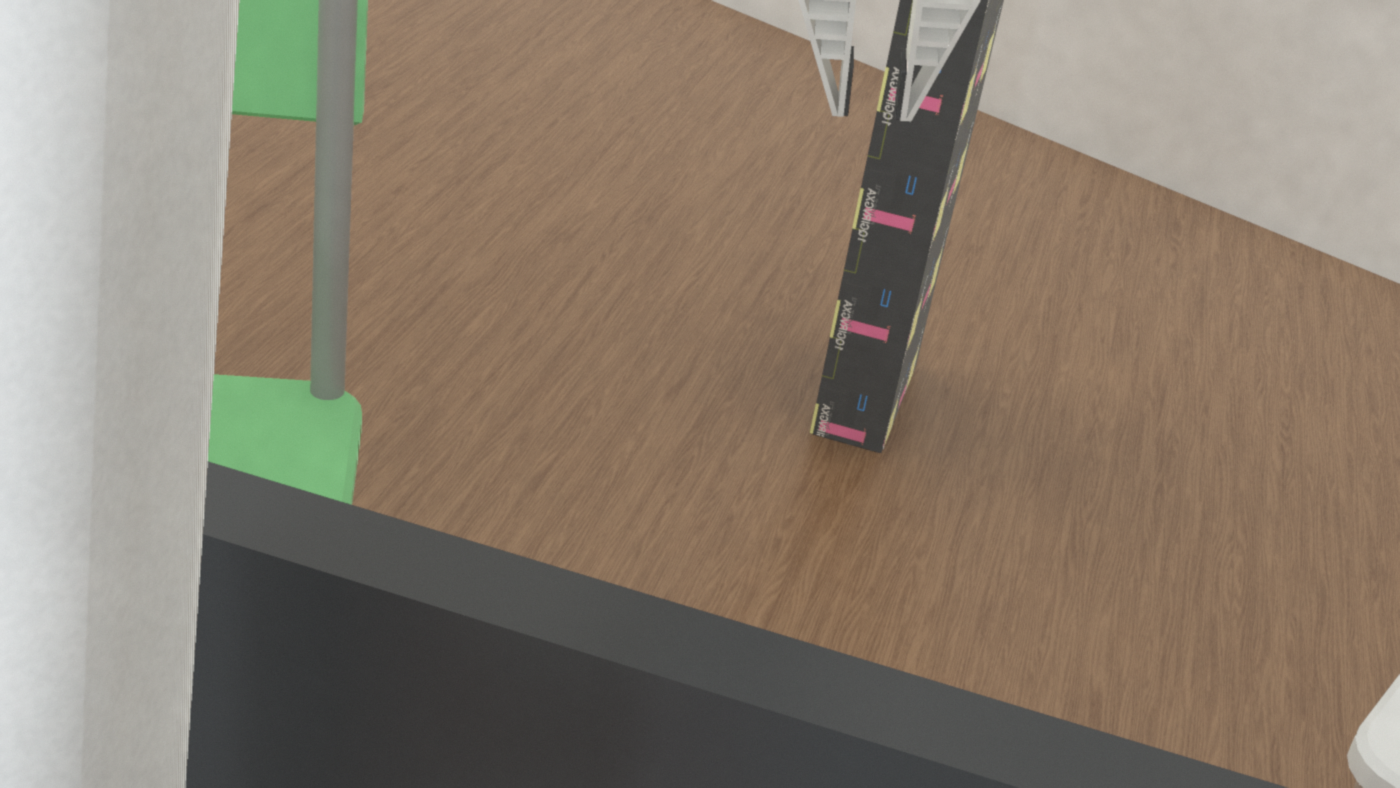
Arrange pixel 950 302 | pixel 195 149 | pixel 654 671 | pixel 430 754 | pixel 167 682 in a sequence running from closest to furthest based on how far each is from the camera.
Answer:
pixel 195 149
pixel 167 682
pixel 654 671
pixel 430 754
pixel 950 302

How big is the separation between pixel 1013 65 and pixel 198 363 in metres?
3.330

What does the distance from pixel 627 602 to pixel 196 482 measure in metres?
0.168

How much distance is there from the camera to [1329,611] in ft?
6.999

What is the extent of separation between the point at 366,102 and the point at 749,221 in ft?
2.430

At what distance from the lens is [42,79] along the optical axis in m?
0.108

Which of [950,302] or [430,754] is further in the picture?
[950,302]

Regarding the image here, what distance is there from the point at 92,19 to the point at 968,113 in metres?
2.097

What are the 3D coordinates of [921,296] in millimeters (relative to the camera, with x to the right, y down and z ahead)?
(288, -127, 2218)

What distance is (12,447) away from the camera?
0.387 feet

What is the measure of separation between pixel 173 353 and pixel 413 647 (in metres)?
0.179

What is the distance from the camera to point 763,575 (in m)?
2.035

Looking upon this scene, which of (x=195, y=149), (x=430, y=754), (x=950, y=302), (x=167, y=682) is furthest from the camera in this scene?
(x=950, y=302)

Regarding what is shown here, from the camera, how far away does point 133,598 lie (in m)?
0.136

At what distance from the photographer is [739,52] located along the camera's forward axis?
3.508 meters

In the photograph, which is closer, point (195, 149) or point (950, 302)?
point (195, 149)

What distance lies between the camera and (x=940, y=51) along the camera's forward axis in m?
0.478

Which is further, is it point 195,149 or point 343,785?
point 343,785

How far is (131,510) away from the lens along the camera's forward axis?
0.431ft

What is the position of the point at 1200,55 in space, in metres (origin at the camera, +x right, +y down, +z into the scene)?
(0.906, -0.613, 3.087)

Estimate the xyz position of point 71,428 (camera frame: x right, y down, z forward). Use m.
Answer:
(-0.045, 0.002, 0.121)

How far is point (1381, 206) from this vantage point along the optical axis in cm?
297.1
